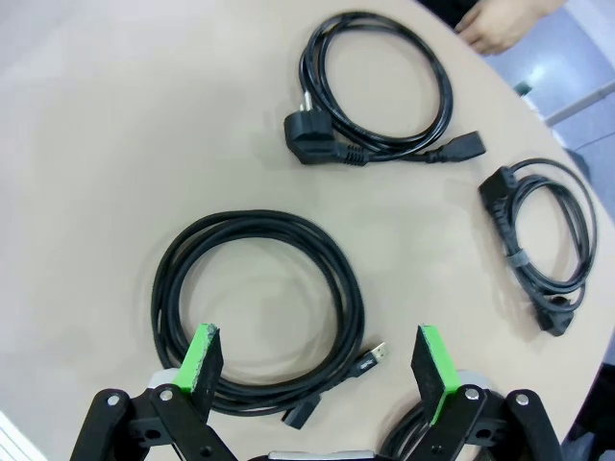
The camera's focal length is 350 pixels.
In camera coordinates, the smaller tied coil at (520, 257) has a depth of 0.27 m.
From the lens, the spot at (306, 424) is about 0.25 m away.
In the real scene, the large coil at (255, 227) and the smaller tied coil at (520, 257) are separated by 0.23 m, point to point.
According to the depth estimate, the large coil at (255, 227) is 0.25 m from the camera.
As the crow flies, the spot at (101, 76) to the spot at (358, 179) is 0.25 m.
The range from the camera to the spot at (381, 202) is 0.28 m.
